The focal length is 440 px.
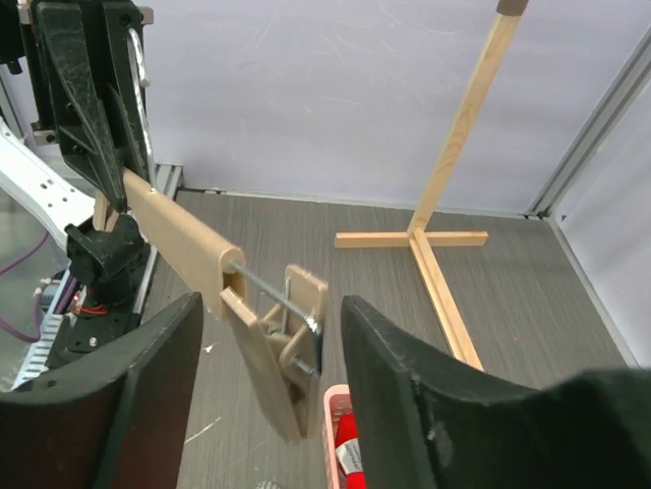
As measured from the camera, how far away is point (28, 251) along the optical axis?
63.7cm

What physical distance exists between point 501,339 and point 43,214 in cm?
64.9

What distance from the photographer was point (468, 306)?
71.2cm

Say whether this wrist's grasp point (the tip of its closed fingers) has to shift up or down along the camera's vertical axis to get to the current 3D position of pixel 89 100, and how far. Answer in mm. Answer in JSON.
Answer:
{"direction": "up", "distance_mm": 106}

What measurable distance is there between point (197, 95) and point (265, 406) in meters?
0.681

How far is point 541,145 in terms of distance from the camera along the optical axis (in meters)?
0.840

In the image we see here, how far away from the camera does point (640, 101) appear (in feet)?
2.452

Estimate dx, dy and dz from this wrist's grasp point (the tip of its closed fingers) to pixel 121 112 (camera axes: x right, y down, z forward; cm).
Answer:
(-10.9, -10.3, 11.7)

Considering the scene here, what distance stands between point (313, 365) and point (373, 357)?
0.029m

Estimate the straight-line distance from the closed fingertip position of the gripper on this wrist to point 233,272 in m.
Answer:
0.018

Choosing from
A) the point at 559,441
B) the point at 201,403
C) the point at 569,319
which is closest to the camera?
the point at 559,441

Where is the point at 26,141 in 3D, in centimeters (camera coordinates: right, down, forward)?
(-54.0, -18.8, 74.1)

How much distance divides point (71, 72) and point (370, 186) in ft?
2.250

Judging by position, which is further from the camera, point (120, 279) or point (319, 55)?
point (319, 55)

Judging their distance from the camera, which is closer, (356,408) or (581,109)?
(356,408)

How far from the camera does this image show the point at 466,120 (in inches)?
23.82

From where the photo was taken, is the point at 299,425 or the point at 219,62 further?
the point at 219,62

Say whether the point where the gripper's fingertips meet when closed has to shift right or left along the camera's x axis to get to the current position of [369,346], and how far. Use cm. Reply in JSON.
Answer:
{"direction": "right", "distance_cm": 3.0}

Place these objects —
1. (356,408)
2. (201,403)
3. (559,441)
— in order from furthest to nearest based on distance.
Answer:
(201,403) → (356,408) → (559,441)

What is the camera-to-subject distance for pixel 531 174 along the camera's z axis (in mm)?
889

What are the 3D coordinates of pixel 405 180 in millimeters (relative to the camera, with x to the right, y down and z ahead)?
(153, -124, 885)

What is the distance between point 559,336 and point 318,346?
2.244 feet

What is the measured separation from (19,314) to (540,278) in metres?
0.812

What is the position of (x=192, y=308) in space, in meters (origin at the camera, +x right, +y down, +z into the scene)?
(-0.040, 0.019, 0.129)

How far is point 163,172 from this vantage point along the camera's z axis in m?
0.809

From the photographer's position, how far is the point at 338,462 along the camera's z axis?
43.7cm

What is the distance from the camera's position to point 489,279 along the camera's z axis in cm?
76.0
